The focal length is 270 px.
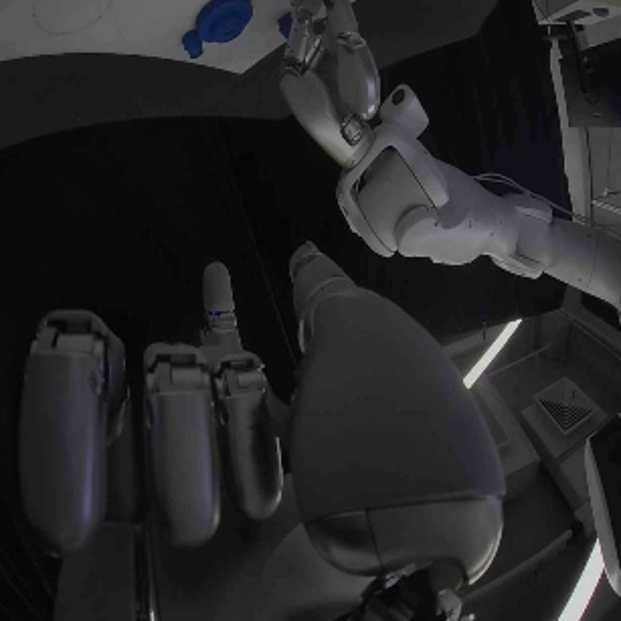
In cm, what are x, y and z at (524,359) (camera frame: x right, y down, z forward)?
(233.0, 40.0, 243.0)

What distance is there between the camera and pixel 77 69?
6.21 inches

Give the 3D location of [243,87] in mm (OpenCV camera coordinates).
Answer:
(-118, -336, 435)

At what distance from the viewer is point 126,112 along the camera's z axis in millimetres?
287

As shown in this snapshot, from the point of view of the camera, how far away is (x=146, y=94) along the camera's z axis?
0.28 metres

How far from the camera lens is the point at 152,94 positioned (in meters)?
0.29

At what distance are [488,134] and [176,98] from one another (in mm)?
1340

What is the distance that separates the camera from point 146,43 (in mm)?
189

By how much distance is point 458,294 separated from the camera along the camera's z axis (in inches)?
48.07

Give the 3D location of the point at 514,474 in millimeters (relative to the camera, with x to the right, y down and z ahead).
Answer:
(1676, 1036, 1708)

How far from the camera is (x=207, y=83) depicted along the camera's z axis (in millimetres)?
351

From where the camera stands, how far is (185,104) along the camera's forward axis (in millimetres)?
377

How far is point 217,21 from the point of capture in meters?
0.20

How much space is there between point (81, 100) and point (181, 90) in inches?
6.27
